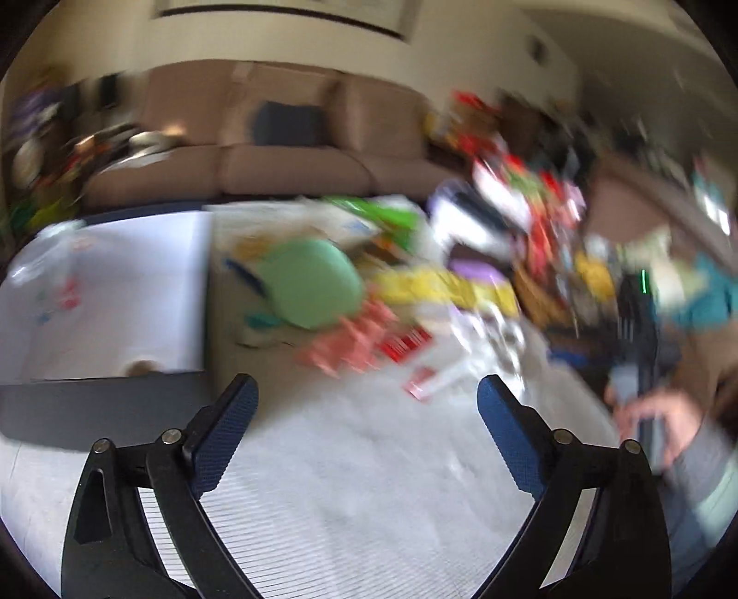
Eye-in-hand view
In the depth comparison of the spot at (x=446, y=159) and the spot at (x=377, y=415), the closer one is the spot at (x=377, y=415).
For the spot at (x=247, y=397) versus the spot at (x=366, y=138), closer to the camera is the spot at (x=247, y=397).
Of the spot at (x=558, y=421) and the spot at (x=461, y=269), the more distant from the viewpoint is the spot at (x=461, y=269).
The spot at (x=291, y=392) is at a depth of 28 centimeters.
